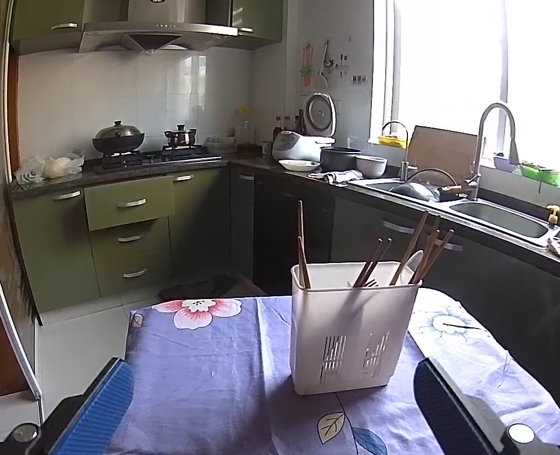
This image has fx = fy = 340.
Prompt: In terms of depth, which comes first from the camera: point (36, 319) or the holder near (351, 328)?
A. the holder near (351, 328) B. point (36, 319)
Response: A.

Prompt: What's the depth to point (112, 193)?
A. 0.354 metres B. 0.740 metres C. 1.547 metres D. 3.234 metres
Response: C.

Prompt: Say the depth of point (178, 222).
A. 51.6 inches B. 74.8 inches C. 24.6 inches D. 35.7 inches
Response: B.

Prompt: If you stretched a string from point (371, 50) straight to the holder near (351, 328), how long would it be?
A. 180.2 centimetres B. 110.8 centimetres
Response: A.

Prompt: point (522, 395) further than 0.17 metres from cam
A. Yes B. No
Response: A.

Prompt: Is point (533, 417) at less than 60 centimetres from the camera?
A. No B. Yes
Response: B.

